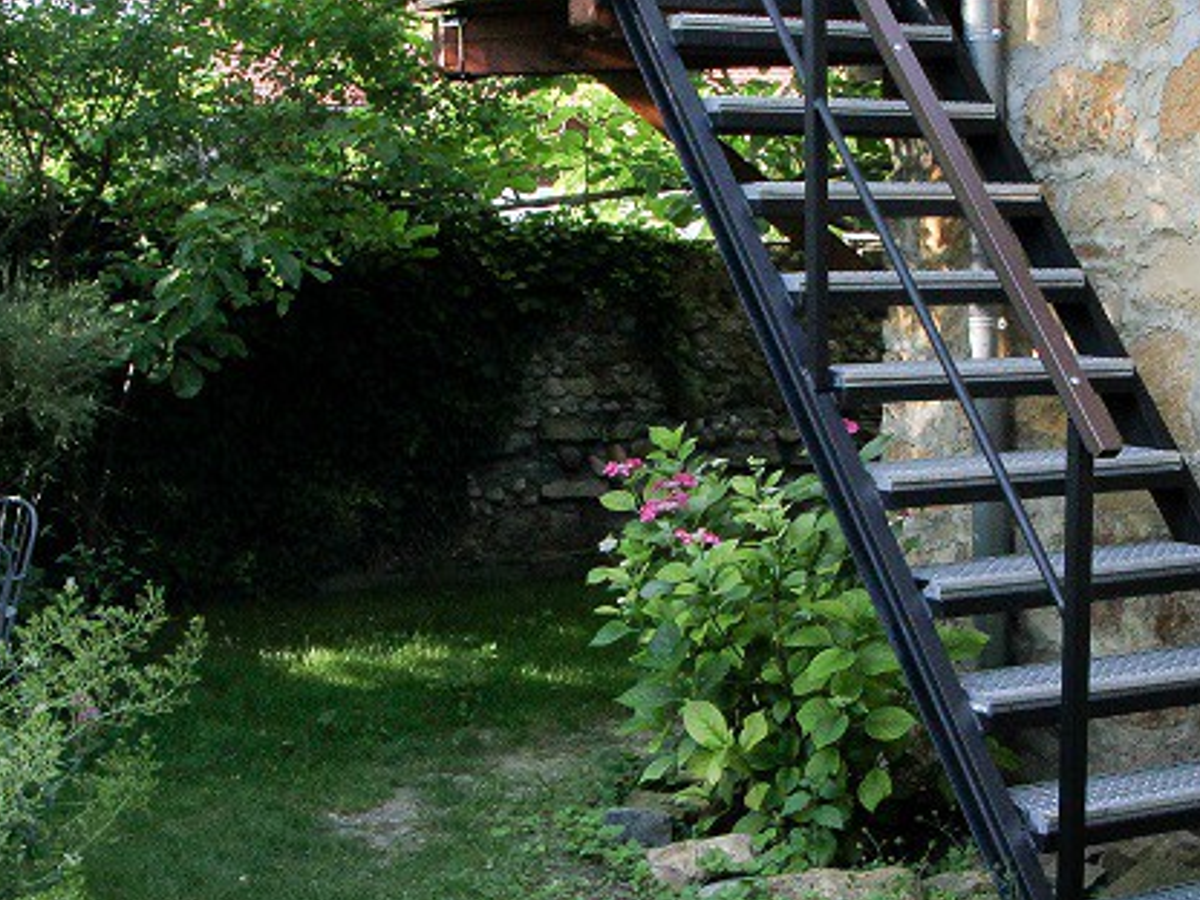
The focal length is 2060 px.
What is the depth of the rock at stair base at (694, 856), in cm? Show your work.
Edge pixels: (649, 869), (756, 852)
Physical size: about 26.3 cm
Size in the image = sqrt((756 - 649)^2 + (869 - 852)^2) = 108 px
Distance = focal length * physical size / size in the image = 2060 * 26.3 / 108 = 501.6 cm
